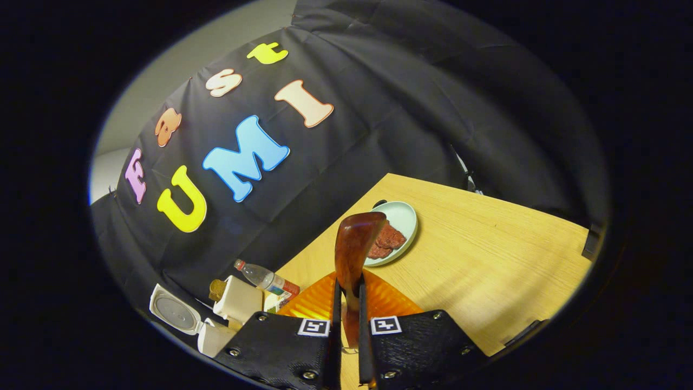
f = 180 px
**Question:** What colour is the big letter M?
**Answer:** The letter M is blue.

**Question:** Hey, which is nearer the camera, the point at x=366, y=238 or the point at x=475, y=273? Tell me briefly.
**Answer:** Going with the point at x=366, y=238.

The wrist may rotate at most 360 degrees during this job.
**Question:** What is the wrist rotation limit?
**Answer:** The wrist rotation limit is 360 degrees.

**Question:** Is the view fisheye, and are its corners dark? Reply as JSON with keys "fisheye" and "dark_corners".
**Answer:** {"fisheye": true, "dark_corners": true}

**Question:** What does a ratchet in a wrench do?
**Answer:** It lets the wrench turn a fastener in one direction while swinging back freely in the other.

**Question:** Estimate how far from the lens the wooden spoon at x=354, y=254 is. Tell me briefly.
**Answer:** The camera is 0.099 meters from the wooden spoon at x=354, y=254.

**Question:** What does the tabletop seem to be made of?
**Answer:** The tabletop seems to be made of light wood.

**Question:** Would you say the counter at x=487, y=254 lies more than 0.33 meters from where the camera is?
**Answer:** No.

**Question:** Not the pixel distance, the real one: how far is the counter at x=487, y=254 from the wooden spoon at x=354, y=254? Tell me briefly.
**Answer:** Estimated: 0.222 meters.

